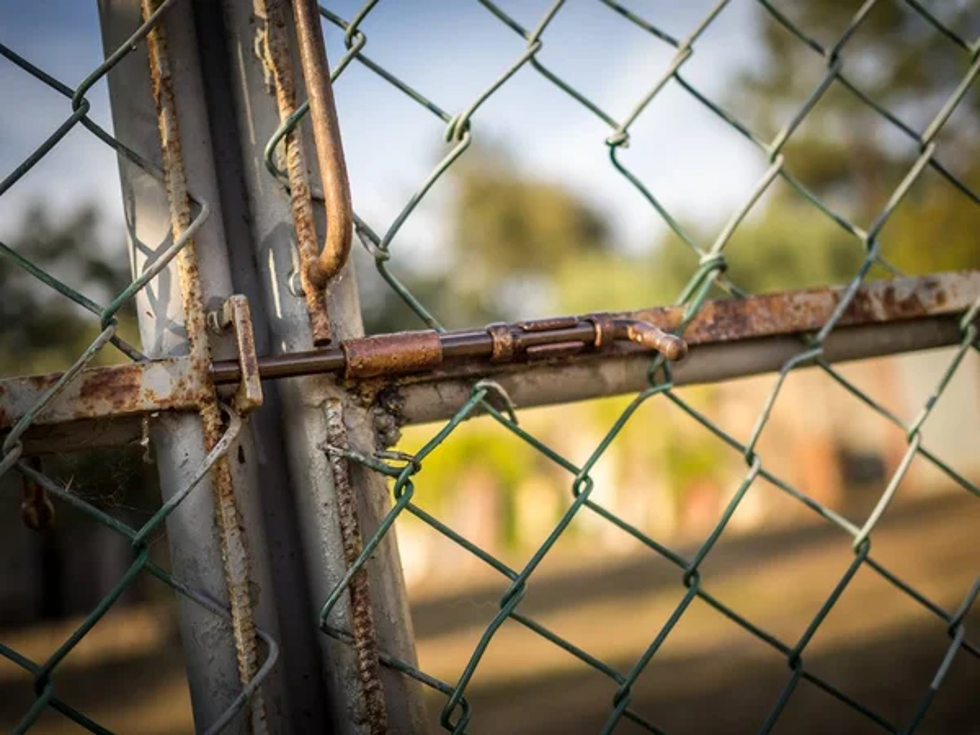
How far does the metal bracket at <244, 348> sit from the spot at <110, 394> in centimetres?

5.2 cm.

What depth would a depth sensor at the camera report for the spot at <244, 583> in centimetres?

46.1 cm.

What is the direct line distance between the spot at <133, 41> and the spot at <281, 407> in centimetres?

15.1 cm.

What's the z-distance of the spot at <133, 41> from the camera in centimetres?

46.4 cm.

